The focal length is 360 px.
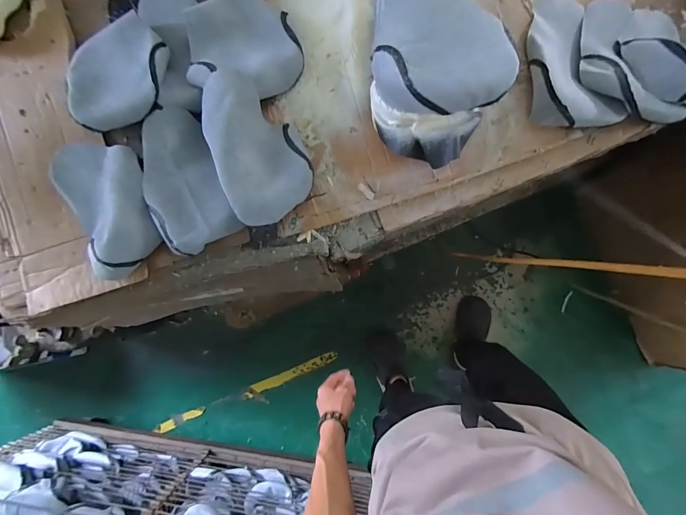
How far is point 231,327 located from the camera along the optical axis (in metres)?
1.449

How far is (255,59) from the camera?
678 mm

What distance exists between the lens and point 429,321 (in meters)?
1.407

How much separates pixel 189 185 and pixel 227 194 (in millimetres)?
119

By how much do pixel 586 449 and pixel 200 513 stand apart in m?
0.954

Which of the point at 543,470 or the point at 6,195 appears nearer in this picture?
the point at 543,470

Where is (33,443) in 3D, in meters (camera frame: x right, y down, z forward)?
(-1.077, 0.645, 1.242)

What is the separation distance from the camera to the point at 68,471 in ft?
3.563

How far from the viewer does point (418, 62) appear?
0.545 m

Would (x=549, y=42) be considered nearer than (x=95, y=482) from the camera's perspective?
Yes

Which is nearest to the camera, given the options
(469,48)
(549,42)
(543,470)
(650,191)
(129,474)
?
(543,470)

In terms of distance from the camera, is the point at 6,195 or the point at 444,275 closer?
the point at 6,195

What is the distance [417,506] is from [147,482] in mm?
1092

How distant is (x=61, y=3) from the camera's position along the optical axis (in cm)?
74.0

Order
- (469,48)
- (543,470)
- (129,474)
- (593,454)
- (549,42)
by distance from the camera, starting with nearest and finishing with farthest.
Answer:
(543,470) < (593,454) < (469,48) < (549,42) < (129,474)

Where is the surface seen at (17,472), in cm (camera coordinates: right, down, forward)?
(-92.4, 61.2, 101.4)

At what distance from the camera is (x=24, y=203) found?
2.373 ft

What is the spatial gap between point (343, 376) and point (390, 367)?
27.47 inches

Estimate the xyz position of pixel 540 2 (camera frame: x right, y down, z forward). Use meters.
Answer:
(0.392, -0.505, 0.708)

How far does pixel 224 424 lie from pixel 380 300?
2.611 ft

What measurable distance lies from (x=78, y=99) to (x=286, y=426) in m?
1.223

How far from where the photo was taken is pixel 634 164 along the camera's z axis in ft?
3.471

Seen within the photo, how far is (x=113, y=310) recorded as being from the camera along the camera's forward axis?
0.800 metres
